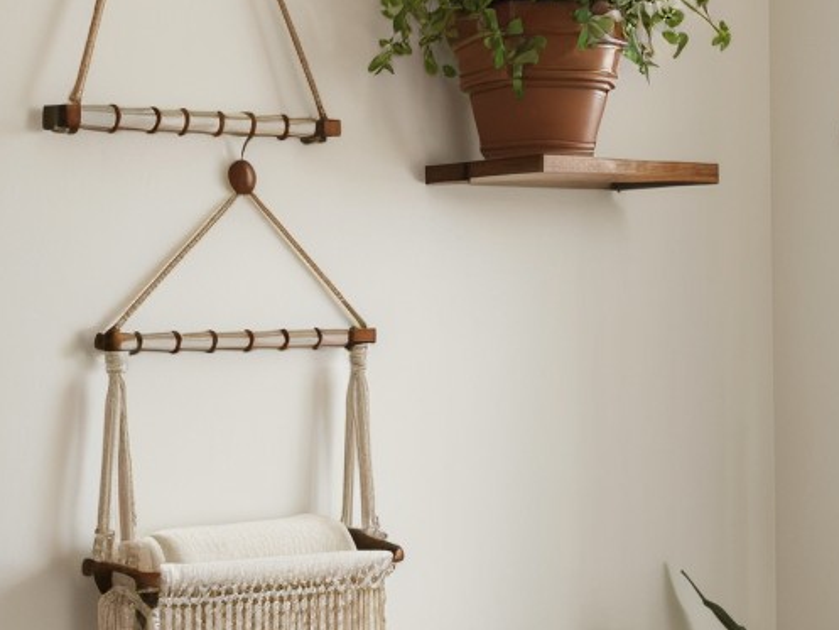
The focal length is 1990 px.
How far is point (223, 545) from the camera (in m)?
1.989
